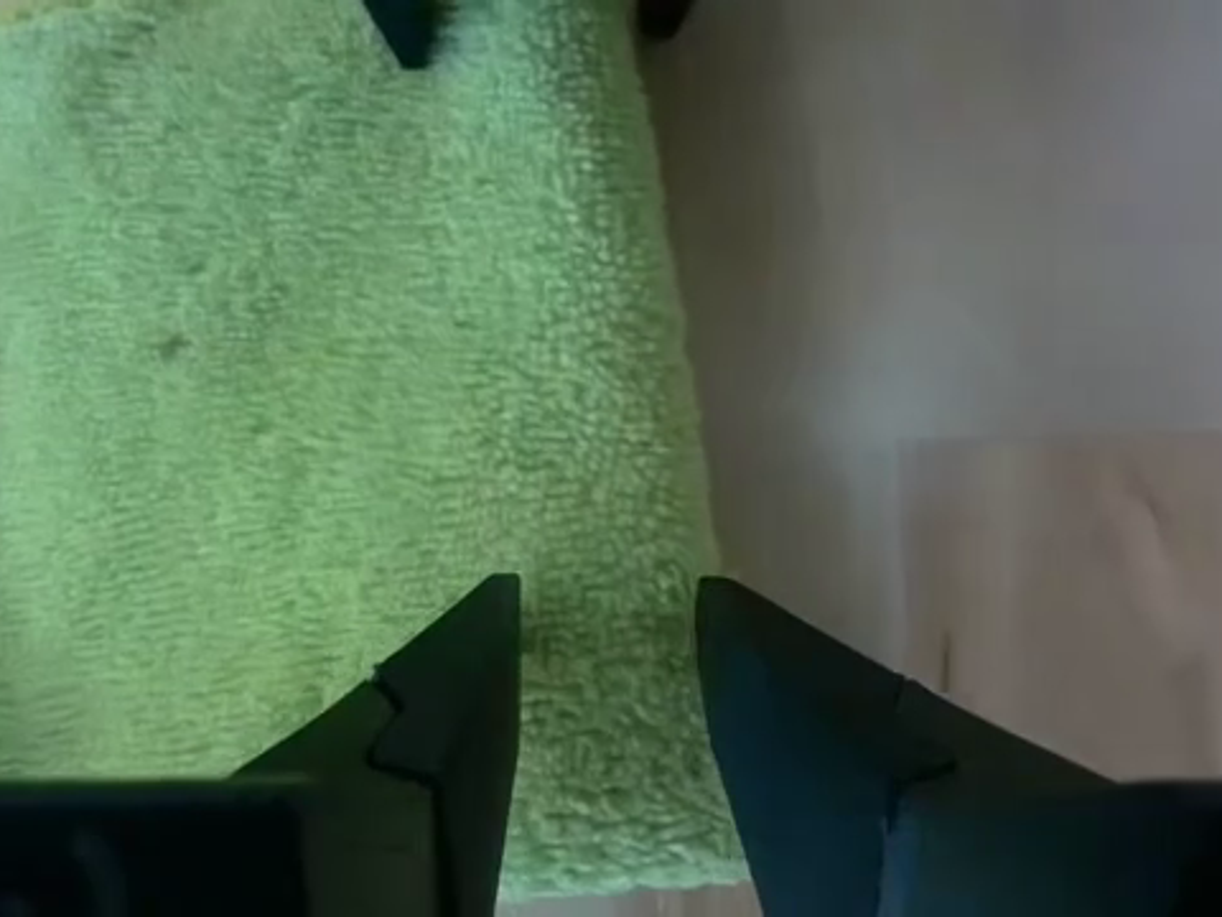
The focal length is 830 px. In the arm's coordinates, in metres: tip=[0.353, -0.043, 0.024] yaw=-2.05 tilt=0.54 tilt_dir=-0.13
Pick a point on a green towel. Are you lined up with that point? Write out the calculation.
Green towel: at (263, 266)
Where the gripper would land: (610, 610)
Gap right in the picture ≈ -0.055 m
Gap up in the picture ≈ 0.054 m
Picture right, in the arm's axes = (cos(yaw), sin(yaw)) = (cos(-2.05), sin(-2.05)) = (-0.461, -0.887)
Picture up, in the arm's axes = (-sin(yaw), cos(yaw)) = (0.887, -0.461)
Move = gap right × picture right + gap up × picture up = -0.055 × (-0.461, -0.887) + 0.054 × (0.887, -0.461) = (0.073, 0.024) m
Target = tip + move = (0.353, -0.043) + (0.073, 0.024) = (0.426, -0.019) m
Distance to move = √(0.073² + 0.024²) = 0.077 m
Lined up (within 0.02 m)? 0.077 ≥ 0.02, so no
